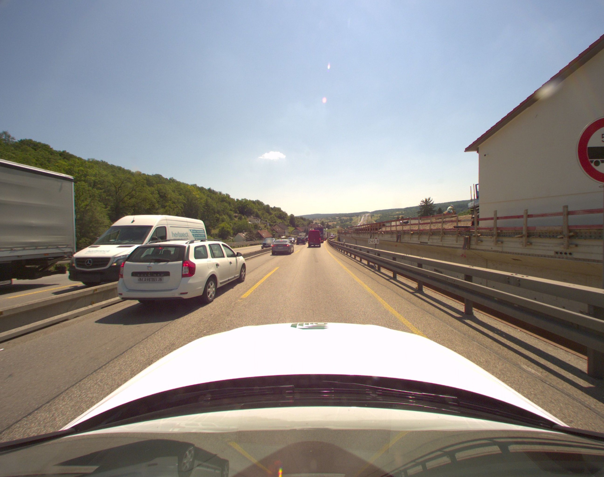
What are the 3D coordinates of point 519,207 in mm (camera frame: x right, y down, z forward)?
(10234, -1390, 10815)

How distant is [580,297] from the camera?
9056mm

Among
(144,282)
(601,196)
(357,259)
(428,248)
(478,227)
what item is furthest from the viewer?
(428,248)

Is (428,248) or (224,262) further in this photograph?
(428,248)

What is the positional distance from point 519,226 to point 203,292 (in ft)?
43.1

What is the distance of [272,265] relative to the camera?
503 inches

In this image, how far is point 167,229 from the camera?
924cm

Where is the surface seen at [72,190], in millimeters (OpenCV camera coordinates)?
(-8688, -1700, 8396)

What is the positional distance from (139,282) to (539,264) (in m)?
15.1

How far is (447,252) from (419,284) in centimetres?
1314

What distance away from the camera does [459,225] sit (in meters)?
14.1

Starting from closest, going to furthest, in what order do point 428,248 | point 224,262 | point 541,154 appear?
point 541,154
point 224,262
point 428,248

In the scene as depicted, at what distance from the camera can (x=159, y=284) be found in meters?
4.20

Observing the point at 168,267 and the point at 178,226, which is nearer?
the point at 168,267

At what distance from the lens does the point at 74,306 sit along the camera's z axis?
15.1 ft

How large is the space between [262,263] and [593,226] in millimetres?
14029

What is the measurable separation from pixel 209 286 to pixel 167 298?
140 cm

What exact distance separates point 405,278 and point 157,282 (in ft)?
26.8

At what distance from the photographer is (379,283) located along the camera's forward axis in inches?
293

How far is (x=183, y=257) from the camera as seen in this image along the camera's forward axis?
4639 mm

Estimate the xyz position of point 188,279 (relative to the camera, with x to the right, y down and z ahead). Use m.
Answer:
(-2.37, 0.85, 4.56)

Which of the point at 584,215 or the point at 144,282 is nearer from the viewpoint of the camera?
the point at 144,282

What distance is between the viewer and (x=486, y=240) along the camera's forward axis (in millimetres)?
12230
